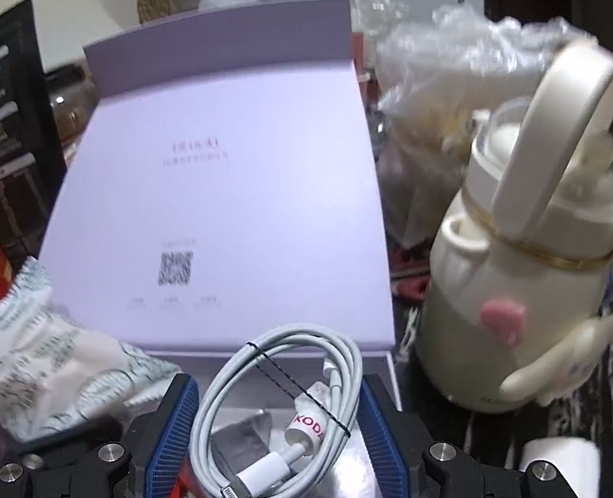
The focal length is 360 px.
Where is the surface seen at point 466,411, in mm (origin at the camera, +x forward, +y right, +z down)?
(186, 99, 94)

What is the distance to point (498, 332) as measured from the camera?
5.15 inches

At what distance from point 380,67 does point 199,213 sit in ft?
0.546

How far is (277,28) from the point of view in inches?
9.41

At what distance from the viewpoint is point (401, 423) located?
0.284 feet

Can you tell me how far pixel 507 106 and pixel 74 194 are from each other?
270mm

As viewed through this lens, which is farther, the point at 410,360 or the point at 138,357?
the point at 410,360

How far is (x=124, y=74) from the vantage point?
25.4 centimetres

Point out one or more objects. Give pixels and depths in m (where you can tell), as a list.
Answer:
- cream kettle-shaped bottle [536, 260]: 0.119 m
- coiled white charging cable [284, 413]

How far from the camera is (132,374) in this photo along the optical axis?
5.38 inches

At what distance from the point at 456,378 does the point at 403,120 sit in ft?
0.540

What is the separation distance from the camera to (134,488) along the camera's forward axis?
5.9 centimetres

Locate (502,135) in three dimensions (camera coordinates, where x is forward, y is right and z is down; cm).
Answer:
(13.1, 8.3, -4.9)

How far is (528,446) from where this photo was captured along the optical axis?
14.8cm

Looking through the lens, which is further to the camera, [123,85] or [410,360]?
[123,85]

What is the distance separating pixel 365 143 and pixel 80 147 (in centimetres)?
21.6

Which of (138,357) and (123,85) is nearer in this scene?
(138,357)

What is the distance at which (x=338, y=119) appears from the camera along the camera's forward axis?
0.738ft
